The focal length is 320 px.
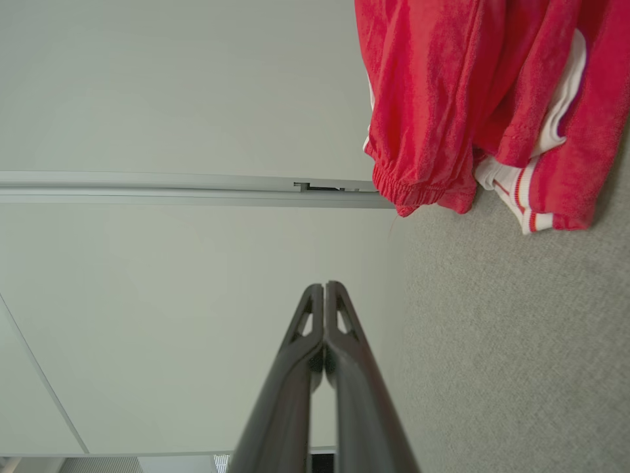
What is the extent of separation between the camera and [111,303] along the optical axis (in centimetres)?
78.7

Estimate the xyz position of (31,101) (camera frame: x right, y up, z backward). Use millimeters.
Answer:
(-543, 259, -624)

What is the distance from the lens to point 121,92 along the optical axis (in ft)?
2.074

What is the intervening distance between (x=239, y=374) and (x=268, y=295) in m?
0.275

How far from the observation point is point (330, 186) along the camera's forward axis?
73.7cm

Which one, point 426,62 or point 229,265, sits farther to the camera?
point 229,265

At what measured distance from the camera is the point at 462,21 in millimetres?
177

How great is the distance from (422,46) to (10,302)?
1009 millimetres

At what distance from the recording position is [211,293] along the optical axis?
804 mm

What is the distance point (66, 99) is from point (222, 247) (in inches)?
16.07

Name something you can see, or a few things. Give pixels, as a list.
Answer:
- garment [490,98]

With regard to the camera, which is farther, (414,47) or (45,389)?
(45,389)

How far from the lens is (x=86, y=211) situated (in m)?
0.708

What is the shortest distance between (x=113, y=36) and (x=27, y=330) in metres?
0.726

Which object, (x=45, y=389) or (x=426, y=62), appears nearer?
(x=426, y=62)

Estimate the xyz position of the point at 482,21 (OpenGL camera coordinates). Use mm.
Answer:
(82, 106, -163)

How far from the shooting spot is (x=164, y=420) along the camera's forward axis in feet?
3.067

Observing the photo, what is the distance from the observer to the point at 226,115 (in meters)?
0.664
